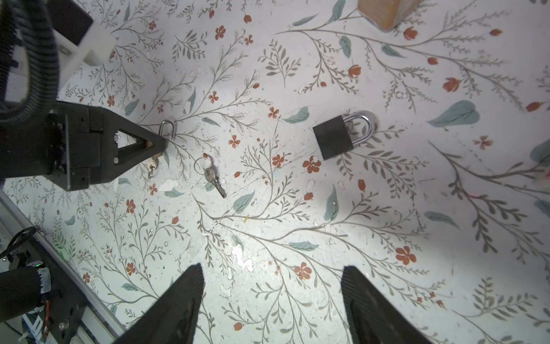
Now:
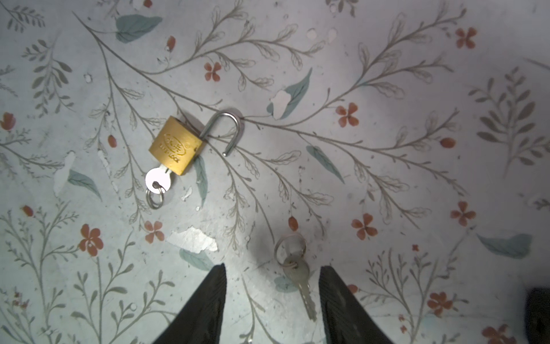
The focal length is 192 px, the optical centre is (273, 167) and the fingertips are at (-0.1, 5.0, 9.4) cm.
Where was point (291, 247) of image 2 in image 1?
[207, 166]
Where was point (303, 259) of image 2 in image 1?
[212, 169]
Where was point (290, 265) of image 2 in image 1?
[206, 173]
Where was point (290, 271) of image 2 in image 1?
[207, 176]
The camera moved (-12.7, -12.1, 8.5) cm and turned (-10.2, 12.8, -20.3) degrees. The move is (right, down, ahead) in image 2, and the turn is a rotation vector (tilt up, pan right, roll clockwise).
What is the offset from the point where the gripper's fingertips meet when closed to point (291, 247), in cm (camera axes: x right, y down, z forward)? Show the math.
In image 1: (207, 166)
Lens distortion: small
Without the rotation = (207, 166) rotated by (10.2, -12.8, 20.3) degrees = (164, 95)
Disparity in y = 95 - 247 = -152 px
Pixels from centre = 95 - 167 = -72 px
Depth = (focal length * move down - pixels from centre * move ahead) / disparity = (192 * (-12.1) - (-72) * 8.5) / (-152) = (-2323.2 - (-612)) / (-152) = -1711.2 / (-152) = 11.3 cm
Right of the camera ~ 1.1 cm
Down from the camera ~ 4.3 cm
From the fingertips = (right, down, depth) - fingertips = (1.1, 4.3, 11.3) - (-0.1, 5.0, 9.4) = (1.2, -0.7, 1.9) cm
Between the fingers? no
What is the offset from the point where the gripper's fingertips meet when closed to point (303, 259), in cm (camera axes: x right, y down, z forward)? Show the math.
In image 1: (212, 169)
Lens distortion: small
Without the rotation = (212, 169) rotated by (10.2, -12.8, 20.3) degrees = (169, 101)
Disparity in y = 101 - 259 = -158 px
Pixels from centre = 101 - 167 = -66 px
Depth = (focal length * move down - pixels from centre * move ahead) / disparity = (192 * (-12.1) - (-66) * 8.5) / (-158) = (-2323.2 - (-561)) / (-158) = -1762.2 / (-158) = 11.2 cm
Right of the camera ~ 1.8 cm
Down from the camera ~ 4.9 cm
From the fingertips = (right, down, depth) - fingertips = (1.8, 4.9, 11.2) - (-0.1, 5.0, 9.4) = (1.9, -0.1, 1.8) cm
Between the fingers? no
